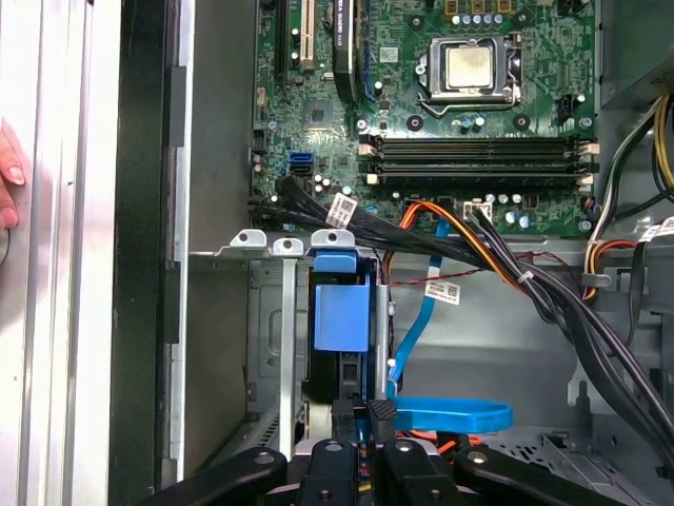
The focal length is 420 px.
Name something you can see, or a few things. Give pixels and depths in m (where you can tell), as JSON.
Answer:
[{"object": "blue data cable", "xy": [452, 413]}, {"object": "metal drive cage", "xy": [268, 317], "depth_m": 0.326}, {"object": "motherboard", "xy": [463, 117], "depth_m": 0.303}, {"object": "disk", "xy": [343, 317], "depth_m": 0.167}]

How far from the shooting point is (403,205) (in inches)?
11.81

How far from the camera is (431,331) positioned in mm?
320

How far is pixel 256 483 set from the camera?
0.332 feet

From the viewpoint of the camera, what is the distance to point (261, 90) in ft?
1.041

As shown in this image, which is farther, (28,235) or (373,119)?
(28,235)

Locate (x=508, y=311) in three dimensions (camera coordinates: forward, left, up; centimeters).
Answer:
(31.5, -13.1, -4.0)

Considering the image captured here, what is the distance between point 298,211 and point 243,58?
0.122 m

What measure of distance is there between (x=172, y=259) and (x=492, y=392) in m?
0.258

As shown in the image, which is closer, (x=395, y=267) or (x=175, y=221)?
(x=175, y=221)

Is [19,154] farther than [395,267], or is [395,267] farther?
[19,154]

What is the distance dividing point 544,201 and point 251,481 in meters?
0.276

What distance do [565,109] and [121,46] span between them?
0.909 ft

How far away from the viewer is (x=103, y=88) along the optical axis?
1.162 feet

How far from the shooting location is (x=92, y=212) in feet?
1.158

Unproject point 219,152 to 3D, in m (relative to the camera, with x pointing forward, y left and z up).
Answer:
(0.240, 0.066, 0.061)

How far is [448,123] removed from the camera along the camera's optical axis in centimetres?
30.4

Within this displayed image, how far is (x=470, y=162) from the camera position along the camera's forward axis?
29.5 cm
